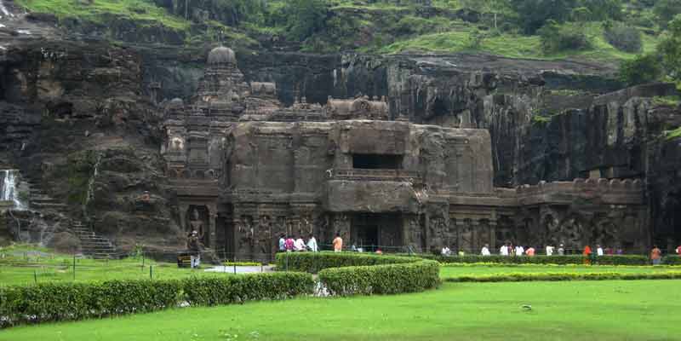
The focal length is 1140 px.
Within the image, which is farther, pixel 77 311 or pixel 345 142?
pixel 345 142

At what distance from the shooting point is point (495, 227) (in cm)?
6881

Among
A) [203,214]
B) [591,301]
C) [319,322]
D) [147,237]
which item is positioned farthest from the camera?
[203,214]

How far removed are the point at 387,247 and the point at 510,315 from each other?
125ft

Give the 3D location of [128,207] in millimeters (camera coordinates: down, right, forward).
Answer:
(1631, -9354, 50125)

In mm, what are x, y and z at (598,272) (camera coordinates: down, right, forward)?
(3796, 9640, 42469)

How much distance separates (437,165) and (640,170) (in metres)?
12.4

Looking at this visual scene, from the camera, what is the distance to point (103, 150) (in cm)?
5144

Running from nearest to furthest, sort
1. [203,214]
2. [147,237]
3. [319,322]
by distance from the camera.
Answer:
[319,322]
[147,237]
[203,214]

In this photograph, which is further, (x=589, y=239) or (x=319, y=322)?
(x=589, y=239)

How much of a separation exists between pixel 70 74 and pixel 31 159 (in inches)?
218

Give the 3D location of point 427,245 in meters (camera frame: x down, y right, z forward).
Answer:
(4.35, 5.04, 65.75)

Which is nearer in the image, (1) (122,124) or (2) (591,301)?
(2) (591,301)

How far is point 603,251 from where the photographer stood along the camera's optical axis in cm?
6462

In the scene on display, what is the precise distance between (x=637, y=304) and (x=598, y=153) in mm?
47786

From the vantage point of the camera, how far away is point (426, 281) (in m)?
33.9

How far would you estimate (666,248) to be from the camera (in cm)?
6462

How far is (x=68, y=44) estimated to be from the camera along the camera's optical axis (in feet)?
186

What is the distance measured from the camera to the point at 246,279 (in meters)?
29.1

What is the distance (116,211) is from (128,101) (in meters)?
7.37

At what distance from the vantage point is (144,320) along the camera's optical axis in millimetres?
24641

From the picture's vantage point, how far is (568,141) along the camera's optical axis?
255 ft

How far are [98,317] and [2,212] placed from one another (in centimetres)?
2112
